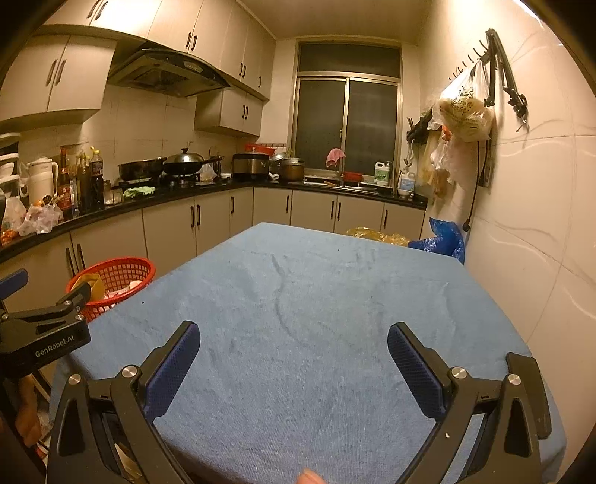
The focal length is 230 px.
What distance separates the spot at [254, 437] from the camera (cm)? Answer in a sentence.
The depth of the spot at [254, 437] is 15cm.
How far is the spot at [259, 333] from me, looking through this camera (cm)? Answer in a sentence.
The spot at [259, 333] lies at roughly 28cm from the camera.
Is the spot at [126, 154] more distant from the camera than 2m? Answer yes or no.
no
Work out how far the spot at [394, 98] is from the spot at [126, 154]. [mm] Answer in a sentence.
The direct distance between the spot at [394, 98] and the spot at [126, 154] works out to 2451mm.
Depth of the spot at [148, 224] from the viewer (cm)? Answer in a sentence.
The range from the camera to the spot at [148, 224] is 94cm.
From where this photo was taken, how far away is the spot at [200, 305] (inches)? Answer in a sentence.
The depth of the spot at [200, 305] is 13in.
